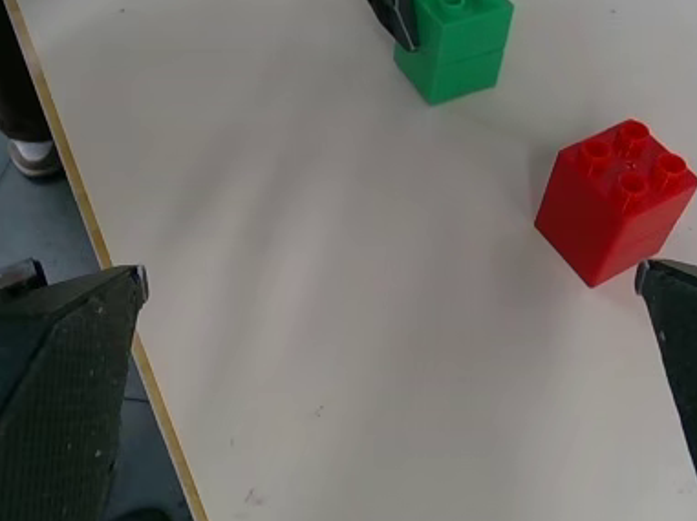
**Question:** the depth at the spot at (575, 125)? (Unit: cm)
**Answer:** The camera is 27.1cm from the spot at (575, 125).

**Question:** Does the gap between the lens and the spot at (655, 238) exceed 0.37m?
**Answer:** No.

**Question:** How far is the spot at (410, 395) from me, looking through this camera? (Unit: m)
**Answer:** About 0.212m from the camera.

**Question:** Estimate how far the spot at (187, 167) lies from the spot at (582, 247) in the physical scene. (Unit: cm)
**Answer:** Roughly 14.1cm.

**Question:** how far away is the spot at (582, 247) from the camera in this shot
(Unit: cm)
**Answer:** Its depth is about 22.5cm.

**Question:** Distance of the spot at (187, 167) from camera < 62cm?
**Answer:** Yes.

